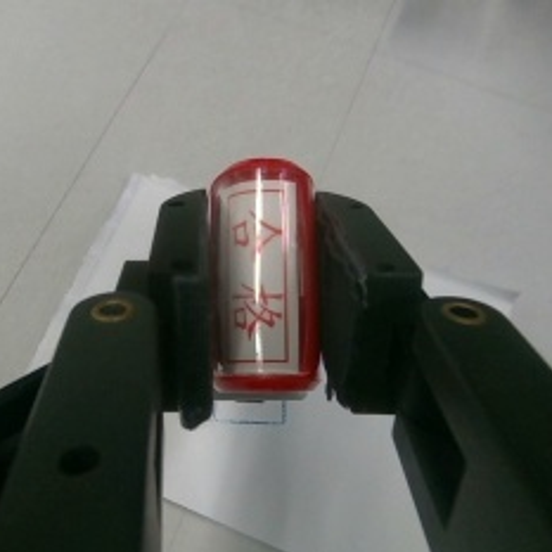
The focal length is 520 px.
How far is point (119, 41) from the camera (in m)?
0.235
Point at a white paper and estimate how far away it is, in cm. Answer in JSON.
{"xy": [285, 467], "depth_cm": 16.9}
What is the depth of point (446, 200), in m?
0.208
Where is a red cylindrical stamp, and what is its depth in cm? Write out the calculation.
Position in the image: (264, 292)
Edge pixels: (260, 159), (268, 396)
Size in pixels = √((268 - 260)² + (396 - 159)²) = 237 px
Real size ≈ 4.8 cm
Distance = focal length · real size / size in pixels = 520 · 4.8 / 237 = 10.5 cm
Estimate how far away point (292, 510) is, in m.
0.164
